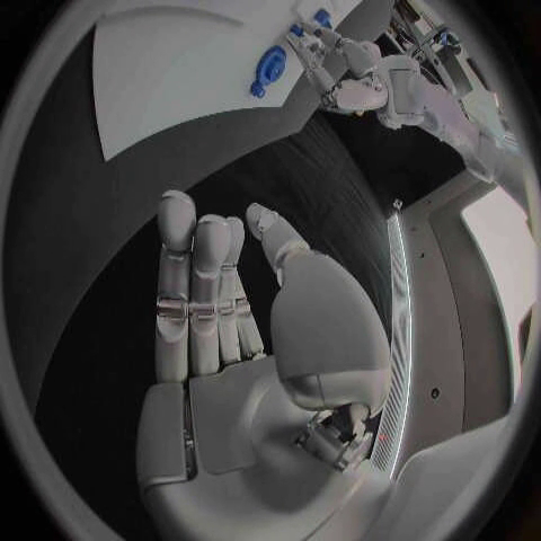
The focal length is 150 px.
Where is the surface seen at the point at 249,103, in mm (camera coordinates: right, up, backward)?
(-29, 235, -207)

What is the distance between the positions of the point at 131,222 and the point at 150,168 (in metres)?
0.078

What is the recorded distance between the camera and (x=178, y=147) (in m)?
0.166

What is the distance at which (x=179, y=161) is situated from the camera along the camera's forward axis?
0.624 feet

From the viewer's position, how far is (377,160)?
2079mm

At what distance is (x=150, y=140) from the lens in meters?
0.118

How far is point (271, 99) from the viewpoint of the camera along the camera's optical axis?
24.3 cm

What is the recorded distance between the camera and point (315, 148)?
1.502 meters

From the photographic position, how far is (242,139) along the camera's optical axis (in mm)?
304

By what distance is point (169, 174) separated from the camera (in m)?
0.190

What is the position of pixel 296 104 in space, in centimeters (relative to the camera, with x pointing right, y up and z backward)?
(9.5, 40.9, -36.0)

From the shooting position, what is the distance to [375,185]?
2314mm

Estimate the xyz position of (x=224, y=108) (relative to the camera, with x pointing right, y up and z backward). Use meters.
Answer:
(-0.062, 0.194, -0.176)

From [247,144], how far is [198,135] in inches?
7.78
